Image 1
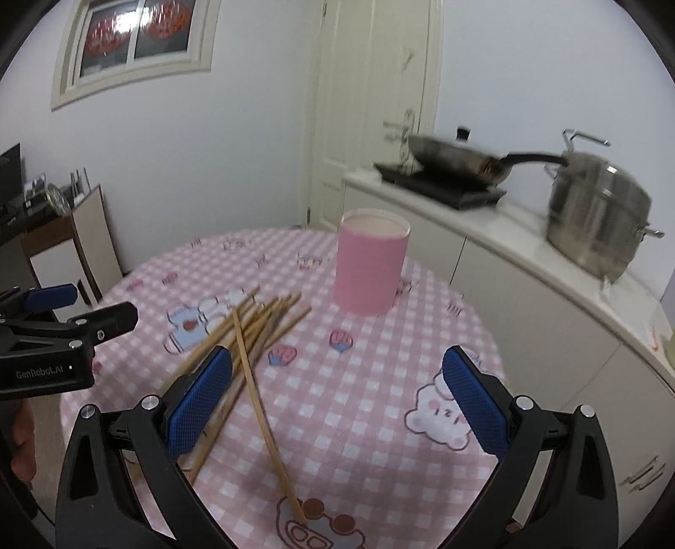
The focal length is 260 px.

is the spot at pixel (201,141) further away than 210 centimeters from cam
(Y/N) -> N
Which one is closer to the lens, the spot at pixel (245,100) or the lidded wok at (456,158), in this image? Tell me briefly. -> The lidded wok at (456,158), by the look of it.
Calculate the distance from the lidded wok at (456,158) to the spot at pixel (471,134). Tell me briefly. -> Roughly 40.1 centimeters in a straight line.
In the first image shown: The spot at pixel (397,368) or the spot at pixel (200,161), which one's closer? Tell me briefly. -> Going with the spot at pixel (397,368).
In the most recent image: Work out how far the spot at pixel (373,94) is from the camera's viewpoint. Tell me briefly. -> Roughly 105.8 centimeters from the viewpoint.
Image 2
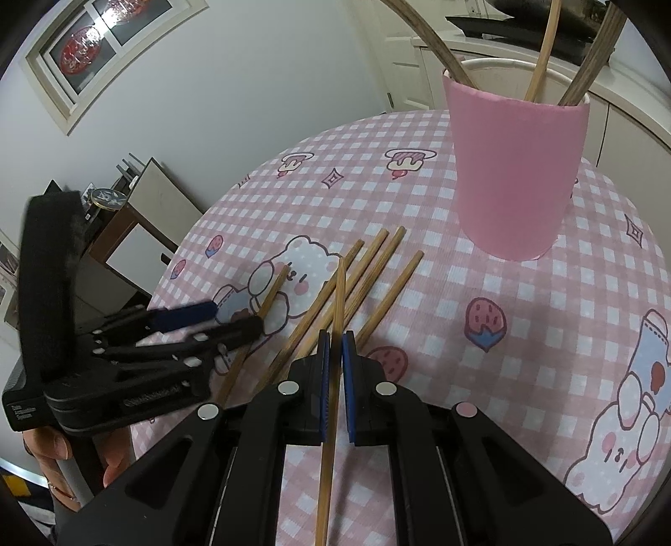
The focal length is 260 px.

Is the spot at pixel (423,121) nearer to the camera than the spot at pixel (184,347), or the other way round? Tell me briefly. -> That's the spot at pixel (184,347).
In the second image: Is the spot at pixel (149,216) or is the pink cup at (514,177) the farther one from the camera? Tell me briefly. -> The spot at pixel (149,216) is further.
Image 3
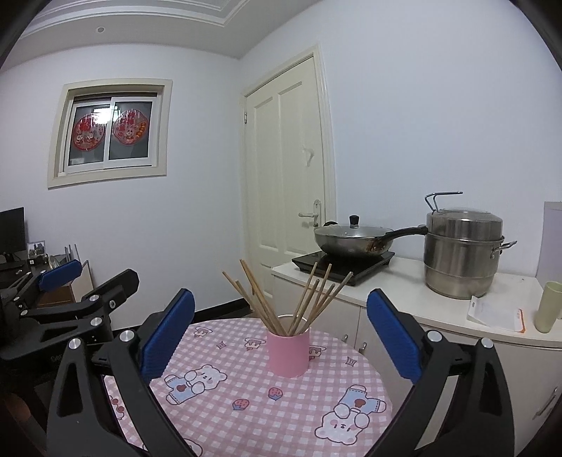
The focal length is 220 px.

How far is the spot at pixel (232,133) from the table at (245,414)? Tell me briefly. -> Around 195.5 centimeters, point to point.
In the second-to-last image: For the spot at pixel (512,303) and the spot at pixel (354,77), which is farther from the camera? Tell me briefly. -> The spot at pixel (354,77), it's more distant.
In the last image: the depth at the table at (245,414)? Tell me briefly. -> The camera is 25.6 centimeters from the table at (245,414).
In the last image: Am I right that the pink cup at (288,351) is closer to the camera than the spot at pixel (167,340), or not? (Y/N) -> N
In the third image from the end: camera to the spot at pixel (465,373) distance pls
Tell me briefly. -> I'd say 9.2 centimeters.
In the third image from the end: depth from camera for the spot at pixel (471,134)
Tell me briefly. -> It's 76.7 centimeters away.
